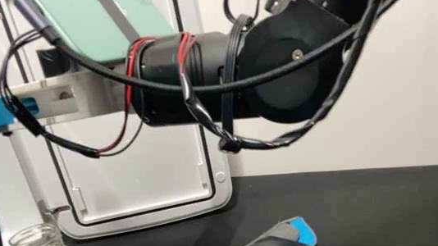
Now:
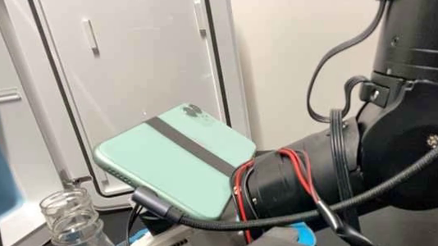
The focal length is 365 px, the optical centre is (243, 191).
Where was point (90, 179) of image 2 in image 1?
[69, 209]
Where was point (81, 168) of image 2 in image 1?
[59, 197]
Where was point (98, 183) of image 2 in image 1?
[77, 212]
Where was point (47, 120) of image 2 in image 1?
[26, 152]
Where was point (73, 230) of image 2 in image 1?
out of view
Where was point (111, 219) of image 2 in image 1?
out of view
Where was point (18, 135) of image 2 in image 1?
out of view
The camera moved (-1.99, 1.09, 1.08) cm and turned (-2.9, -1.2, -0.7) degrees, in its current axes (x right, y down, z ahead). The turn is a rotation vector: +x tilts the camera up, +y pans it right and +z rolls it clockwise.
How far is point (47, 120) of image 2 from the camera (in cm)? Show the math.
Match in image 1: (26, 152)
Lens distortion: too large to triangulate
Depth ≈ 46.5 cm
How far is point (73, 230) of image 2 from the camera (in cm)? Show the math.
Match in image 1: out of view, so can't triangulate
Depth ≈ 27.8 cm
